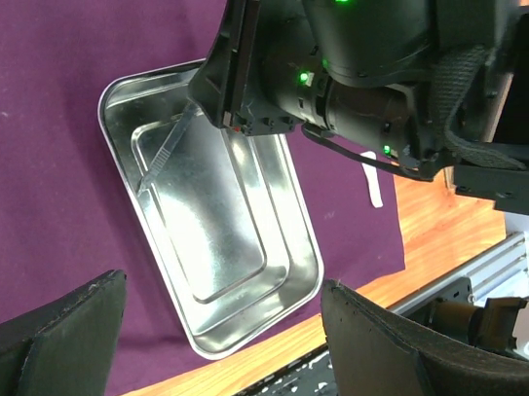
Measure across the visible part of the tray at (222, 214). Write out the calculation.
Physical span ~ 24.8 cm
Edges: (166, 68), (271, 324)
Span in the image = sqrt((271 - 166)**2 + (324 - 68)**2) = 277 px
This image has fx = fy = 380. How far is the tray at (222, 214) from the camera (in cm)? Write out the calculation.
Depth = focal length * physical span / span in the image = 380 * 24.8 / 277 = 34.0 cm
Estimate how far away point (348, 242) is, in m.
0.459
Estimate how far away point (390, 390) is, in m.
0.086
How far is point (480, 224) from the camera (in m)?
0.624
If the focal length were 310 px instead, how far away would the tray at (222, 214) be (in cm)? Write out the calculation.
Depth = focal length * physical span / span in the image = 310 * 24.8 / 277 = 27.8 cm
